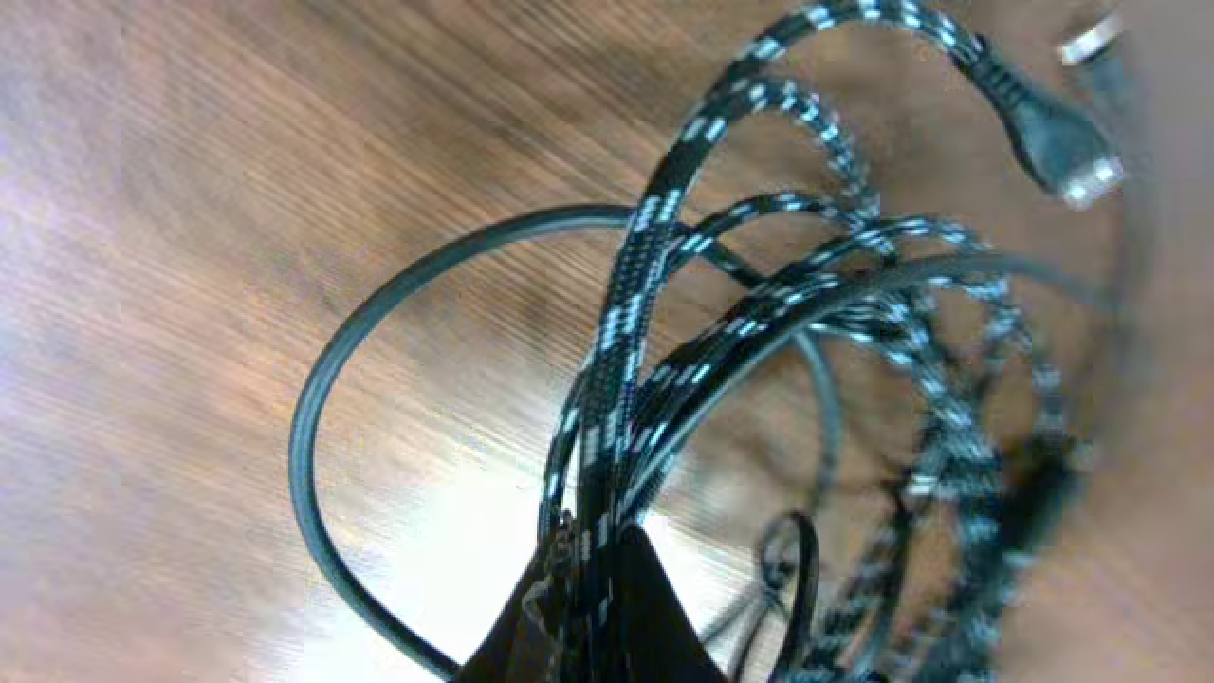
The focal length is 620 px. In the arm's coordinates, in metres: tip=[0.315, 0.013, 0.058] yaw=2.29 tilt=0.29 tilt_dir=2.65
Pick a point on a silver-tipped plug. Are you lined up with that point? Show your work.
Silver-tipped plug: pixel (1063, 152)
Going straight down, the gripper lands at: (527, 373)
Gap right in the image ≈ 0.153 m
Gap up in the image ≈ 0.056 m
Image right, in the arm's axes = (cos(yaw), sin(yaw)) = (cos(2.29), sin(2.29)) = (-0.659, 0.752)
Image up, in the arm's axes = (-sin(yaw), cos(yaw)) = (-0.752, -0.659)
Move = gap right × image right + gap up × image up = 0.153 × (-0.659, 0.752) + 0.056 × (-0.752, -0.659) = (-0.143, 0.078) m
Target = tip + move = (0.315, 0.013) + (-0.143, 0.078) = (0.172, 0.091) m
Length of the move = √((-0.143)² + 0.078²) = 0.163 m
Lined up (within 0.02 m)? 0.163 ≥ 0.02, so no
